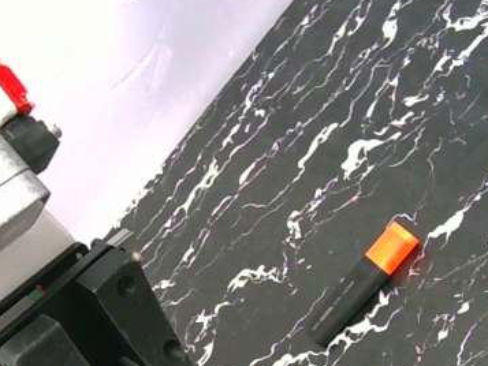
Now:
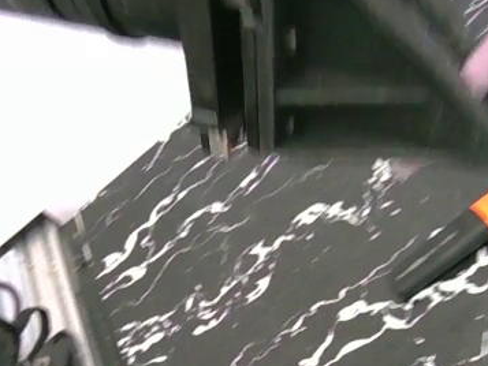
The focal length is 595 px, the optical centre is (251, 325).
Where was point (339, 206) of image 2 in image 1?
[262, 269]
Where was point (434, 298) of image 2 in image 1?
[346, 341]
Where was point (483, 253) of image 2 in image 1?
[382, 294]
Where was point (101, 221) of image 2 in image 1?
hidden
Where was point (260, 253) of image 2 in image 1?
[204, 321]
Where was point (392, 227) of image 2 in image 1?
[307, 281]
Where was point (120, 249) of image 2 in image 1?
hidden
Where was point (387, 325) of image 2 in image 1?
out of view
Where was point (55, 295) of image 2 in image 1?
out of view
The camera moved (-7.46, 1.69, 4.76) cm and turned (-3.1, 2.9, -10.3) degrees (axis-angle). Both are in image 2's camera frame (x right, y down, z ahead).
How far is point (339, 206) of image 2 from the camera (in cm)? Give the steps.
Same point in image 1: (262, 269)
Lens distortion: small
Corrected for the turn = (262, 269) rotated by (3.1, -2.9, 10.3) degrees = (245, 237)
Disparity in x = 245 - 339 = -94 px
Pixels from centre = 245 - 251 = -6 px
Depth = (focal length * move right - pixels from centre * move ahead) / disparity = (595 * (-7.46) - (-6) * 4.76) / (-94) = (-4438.7 - (-28.56)) / (-94) = -4410.14 / (-94) = 46.9 cm
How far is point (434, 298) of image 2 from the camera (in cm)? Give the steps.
Same point in image 1: (346, 341)
Lens distortion: small
Corrected for the turn = (346, 341) rotated by (3.1, -2.9, 10.3) degrees = (314, 323)
Disparity in x = 314 - 434 = -120 px
Pixels from centre = 314 - 251 = 63 px
Depth = (focal length * move right - pixels from centre * move ahead) / disparity = (595 * (-7.46) - 63 * 4.76) / (-120) = (-4438.7 - 299.88) / (-120) = -4738.58 / (-120) = 39.5 cm
